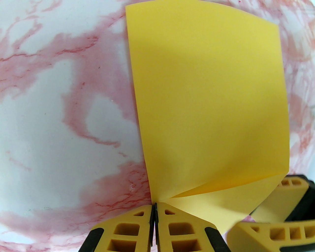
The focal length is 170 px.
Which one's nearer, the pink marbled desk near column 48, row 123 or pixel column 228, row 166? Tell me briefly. Closer: the pink marbled desk near column 48, row 123
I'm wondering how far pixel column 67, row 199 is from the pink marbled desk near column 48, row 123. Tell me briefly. Around 4.0 centimeters.
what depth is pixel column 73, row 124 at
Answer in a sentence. It's roughly 6.2 centimeters from the lens.
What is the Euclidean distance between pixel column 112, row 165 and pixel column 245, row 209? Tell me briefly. ~10.5 centimeters
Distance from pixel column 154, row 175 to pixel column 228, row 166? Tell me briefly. Estimated: 5.0 centimeters.
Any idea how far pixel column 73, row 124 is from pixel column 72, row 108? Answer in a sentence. My estimate is 0.7 centimeters.
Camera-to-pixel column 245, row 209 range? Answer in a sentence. That's 10.1 centimeters.
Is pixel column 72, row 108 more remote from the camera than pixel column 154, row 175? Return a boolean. false
